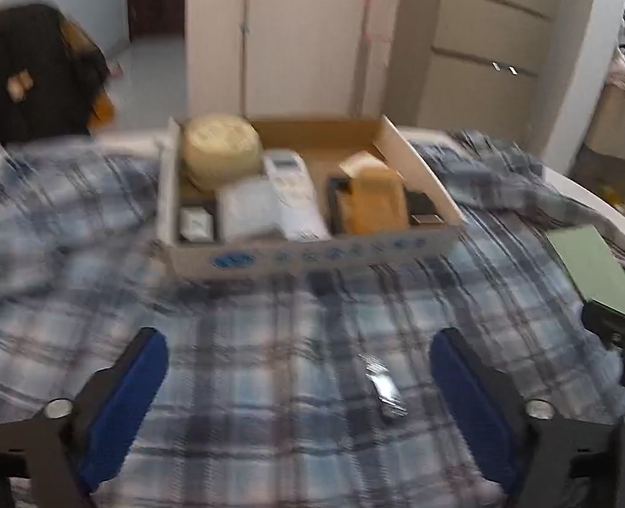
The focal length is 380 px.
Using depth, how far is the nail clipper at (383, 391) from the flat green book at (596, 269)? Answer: 174mm
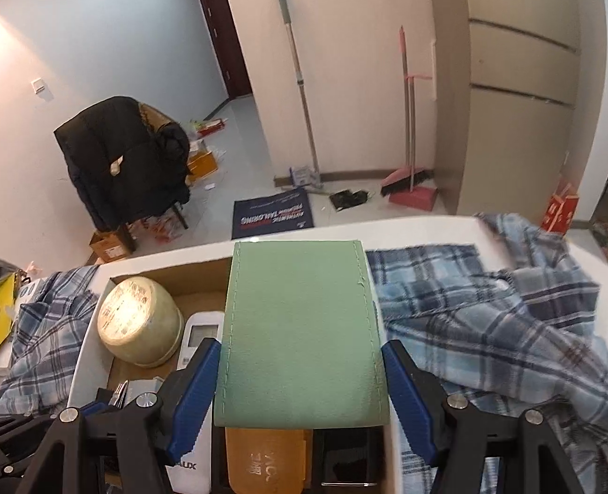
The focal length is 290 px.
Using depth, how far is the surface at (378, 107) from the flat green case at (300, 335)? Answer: 1451mm
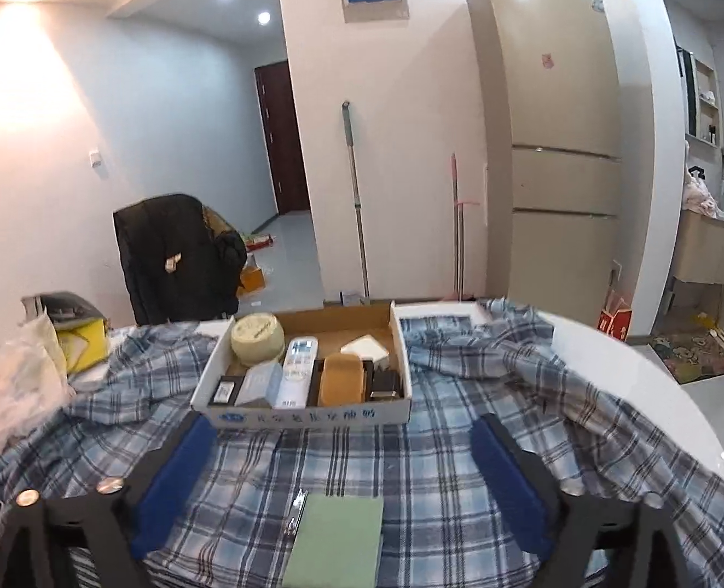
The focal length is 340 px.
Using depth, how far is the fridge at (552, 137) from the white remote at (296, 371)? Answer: 1221mm
